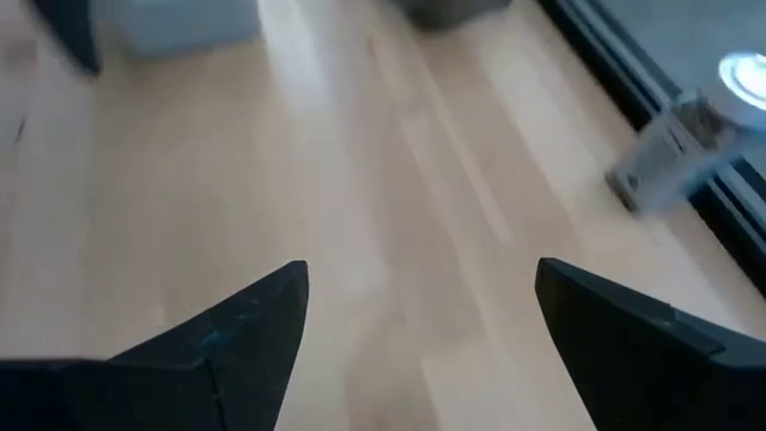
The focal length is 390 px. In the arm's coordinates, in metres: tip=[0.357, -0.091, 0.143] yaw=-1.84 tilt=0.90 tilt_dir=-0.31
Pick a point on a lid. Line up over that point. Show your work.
Lid: pixel (735, 93)
Going straight down, the gripper lands at: (389, 372)
Gap right in the image ≈ 0.179 m
Gap up in the image ≈ 0.124 m
Image right, in the arm's axes = (cos(yaw), sin(yaw)) = (cos(-1.84), sin(-1.84)) = (-0.266, -0.964)
Image up, in the arm's axes = (-sin(yaw), cos(yaw)) = (0.964, -0.266)
Move = gap right × image right + gap up × image up = 0.179 × (-0.266, -0.964) + 0.124 × (0.964, -0.266) = (0.072, -0.206) m
Goal = tip + move = (0.357, -0.091) + (0.072, -0.206) = (0.429, -0.297) m
Length of the move = √(0.072² + (-0.206)²) = 0.218 m
Lined up before moving (within 0.02 m)? 0.218 ≥ 0.02, so no
